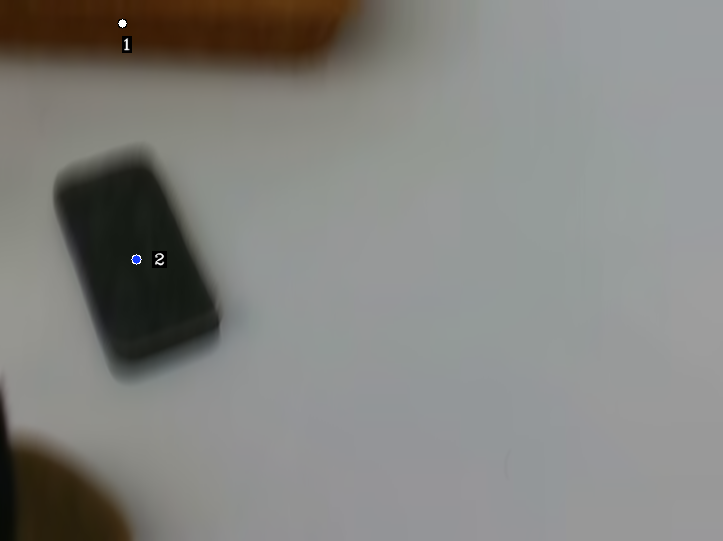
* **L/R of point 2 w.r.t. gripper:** Left
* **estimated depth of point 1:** 21.0 in
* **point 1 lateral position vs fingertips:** Left: 4.9 in
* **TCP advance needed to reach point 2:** 11.7 in
